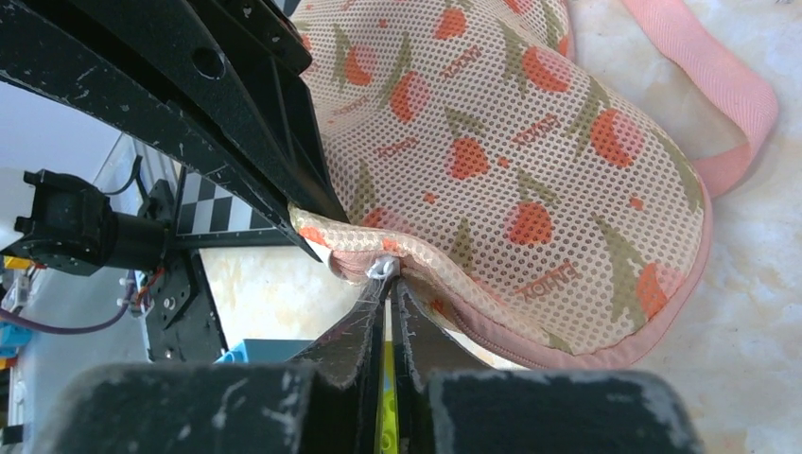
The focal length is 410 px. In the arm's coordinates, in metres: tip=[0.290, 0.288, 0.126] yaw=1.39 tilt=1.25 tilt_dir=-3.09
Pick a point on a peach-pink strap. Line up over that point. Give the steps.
Peach-pink strap: pixel (733, 87)
Where the gripper would land: (503, 313)
Error right in the picture ≈ 0.126 m
Error up in the picture ≈ 0.097 m
Picture right, in the arm's axes = (cos(yaw), sin(yaw)) = (cos(1.39), sin(1.39)) = (0.180, 0.984)
Picture up, in the arm's axes = (-sin(yaw), cos(yaw)) = (-0.984, 0.180)
Move = error right · picture right + error up · picture up = 0.126 · (0.180, 0.984) + 0.097 · (-0.984, 0.180) = (-0.073, 0.141) m
Target = tip + move = (0.290, 0.288) + (-0.073, 0.141) = (0.217, 0.429) m
Length of the move = √((-0.073)² + 0.141²) = 0.159 m
Already lined up (within 0.02 m)? 0.159 ≥ 0.02, so no
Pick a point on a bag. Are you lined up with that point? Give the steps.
Bag: pixel (514, 182)
Where the gripper would land: (503, 313)
Error right in the picture ≈ 0.038 m
Error up in the picture ≈ 0.044 m
Picture right, in the arm's axes = (cos(yaw), sin(yaw)) = (cos(1.39), sin(1.39)) = (0.180, 0.984)
Picture up, in the arm's axes = (-sin(yaw), cos(yaw)) = (-0.984, 0.180)
Move = error right · picture right + error up · picture up = 0.038 · (0.180, 0.984) + 0.044 · (-0.984, 0.180) = (-0.036, 0.045) m
Target = tip + move = (0.290, 0.288) + (-0.036, 0.045) = (0.254, 0.333) m
Length of the move = √((-0.036)² + 0.045²) = 0.058 m
Lined up (within 0.02 m)? 0.058 ≥ 0.02, so no
